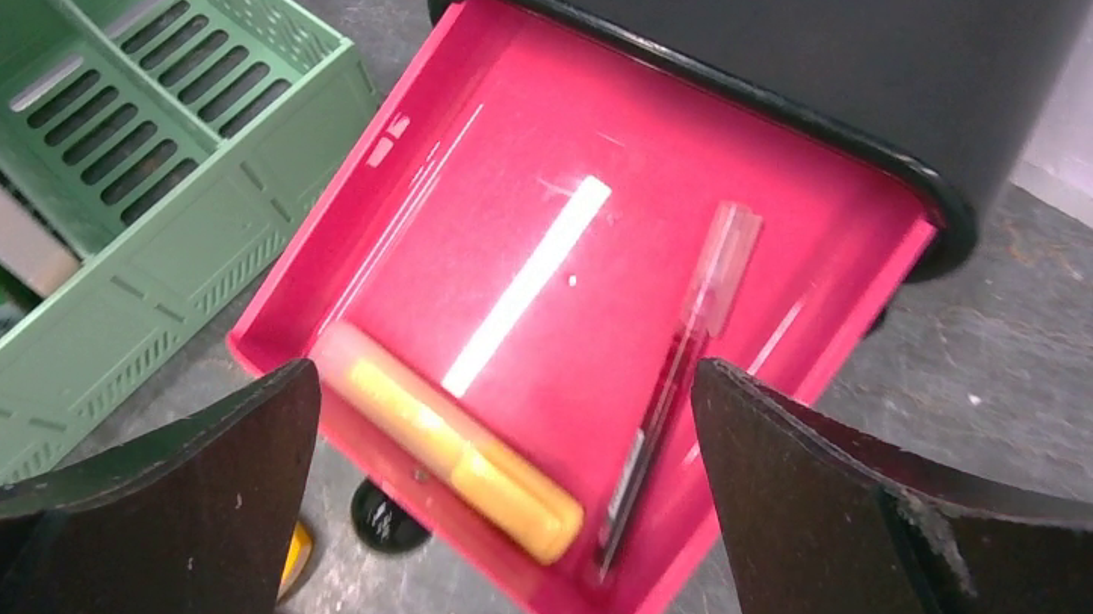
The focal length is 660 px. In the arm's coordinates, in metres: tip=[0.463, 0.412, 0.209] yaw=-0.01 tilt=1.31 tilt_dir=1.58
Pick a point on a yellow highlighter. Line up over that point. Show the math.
Yellow highlighter: at (495, 480)
Where the gripper would land: (525, 450)
Gap right in the image ≈ -0.010 m
Gap up in the image ≈ -0.011 m
Image right, in the arm's axes = (cos(yaw), sin(yaw)) = (cos(-0.01), sin(-0.01)) = (1.000, -0.010)
Image up, in the arm's axes = (-sin(yaw), cos(yaw)) = (0.010, 1.000)
Move = gap right × image right + gap up × image up = -0.010 × (1.000, -0.010) + (-0.011) × (0.010, 1.000) = (-0.010, -0.011) m
Target = tip + move = (0.463, 0.412) + (-0.010, -0.011) = (0.453, 0.401) m
Distance to move = √((-0.010)² + (-0.011)²) = 0.015 m
Lined up already (within 0.02 m)? 0.015 < 0.02, so yes
